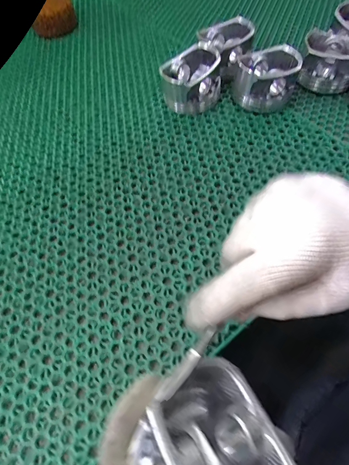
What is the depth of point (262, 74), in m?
0.363
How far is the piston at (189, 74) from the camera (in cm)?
39.8
